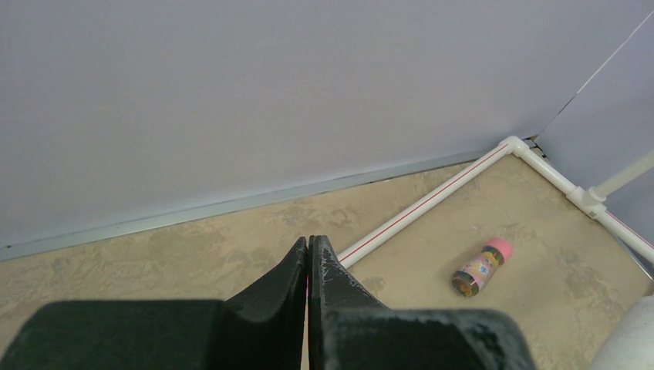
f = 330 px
Q: closer to camera: the surface at x=552, y=196 or the surface at x=399, y=224?
A: For the surface at x=552, y=196 versus the surface at x=399, y=224, closer to the camera is the surface at x=399, y=224.
Q: what depth is the surface at x=510, y=139 at
A: The estimated depth of the surface at x=510, y=139 from the camera is 0.72 m.
Q: Camera-to-surface at x=153, y=226 range?
A: The surface at x=153, y=226 has a depth from the camera of 0.52 m.
Q: Distance, the surface at x=399, y=224 to the surface at x=552, y=196?
A: Straight-line distance, the surface at x=399, y=224 to the surface at x=552, y=196: 0.38 m.
Q: Which would the camera see as farther away: the surface at x=283, y=85 or the surface at x=547, y=330?
A: Of the two, the surface at x=283, y=85 and the surface at x=547, y=330, the farther is the surface at x=547, y=330.
